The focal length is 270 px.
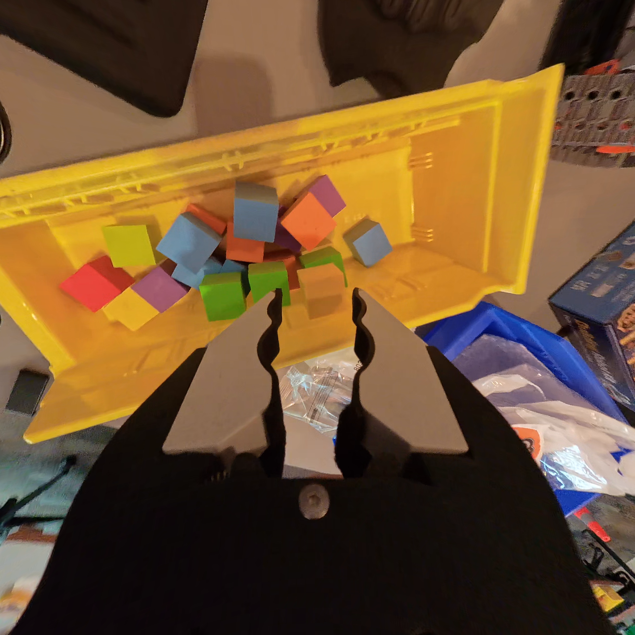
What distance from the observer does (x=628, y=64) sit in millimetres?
160

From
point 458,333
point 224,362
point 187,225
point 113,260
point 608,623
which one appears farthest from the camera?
point 458,333

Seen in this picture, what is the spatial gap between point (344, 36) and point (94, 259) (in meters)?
0.216

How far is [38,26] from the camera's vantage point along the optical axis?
128 mm

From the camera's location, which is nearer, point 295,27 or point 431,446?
point 431,446

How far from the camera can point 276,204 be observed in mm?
154

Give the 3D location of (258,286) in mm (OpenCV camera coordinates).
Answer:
(-38, -20, 172)

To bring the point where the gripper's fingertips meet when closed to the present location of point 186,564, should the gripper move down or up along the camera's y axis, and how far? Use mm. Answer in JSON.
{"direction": "down", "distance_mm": 54}

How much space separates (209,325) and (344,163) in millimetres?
153

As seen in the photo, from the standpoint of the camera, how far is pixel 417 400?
74mm

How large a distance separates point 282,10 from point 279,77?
32 mm

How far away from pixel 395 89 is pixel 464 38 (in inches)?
2.32

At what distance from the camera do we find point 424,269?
19.7 centimetres

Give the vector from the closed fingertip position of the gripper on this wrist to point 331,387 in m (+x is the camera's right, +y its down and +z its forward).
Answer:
(0.013, 0.080, 0.098)

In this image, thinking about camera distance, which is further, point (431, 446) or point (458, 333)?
point (458, 333)

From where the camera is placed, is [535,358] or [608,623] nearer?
[608,623]

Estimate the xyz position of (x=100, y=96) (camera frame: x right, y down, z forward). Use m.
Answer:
(-0.129, -0.132, 0.159)

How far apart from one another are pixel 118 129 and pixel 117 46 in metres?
0.041

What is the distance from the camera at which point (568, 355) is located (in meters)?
0.198

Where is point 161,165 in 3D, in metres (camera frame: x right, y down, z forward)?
(-0.059, -0.058, 0.101)

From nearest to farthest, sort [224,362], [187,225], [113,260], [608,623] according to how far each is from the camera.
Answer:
1. [608,623]
2. [224,362]
3. [187,225]
4. [113,260]

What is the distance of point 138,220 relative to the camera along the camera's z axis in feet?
0.604

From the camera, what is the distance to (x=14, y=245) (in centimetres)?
15.0

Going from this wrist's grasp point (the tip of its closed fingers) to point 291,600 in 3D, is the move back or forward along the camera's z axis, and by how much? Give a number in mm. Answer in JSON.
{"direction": "back", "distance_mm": 114}

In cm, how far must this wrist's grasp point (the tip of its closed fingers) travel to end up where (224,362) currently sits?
7.9

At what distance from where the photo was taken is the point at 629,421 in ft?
2.570
